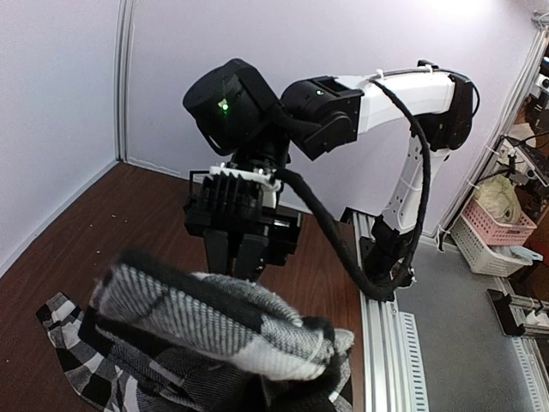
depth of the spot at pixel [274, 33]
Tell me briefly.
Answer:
Around 573mm.
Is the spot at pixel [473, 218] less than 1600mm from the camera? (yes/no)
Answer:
yes
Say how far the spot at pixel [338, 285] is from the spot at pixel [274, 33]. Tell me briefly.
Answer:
It comes to 578mm.
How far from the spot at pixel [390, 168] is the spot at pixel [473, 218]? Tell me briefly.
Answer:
Just about 302mm.
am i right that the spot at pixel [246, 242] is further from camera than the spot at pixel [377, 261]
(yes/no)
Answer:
no
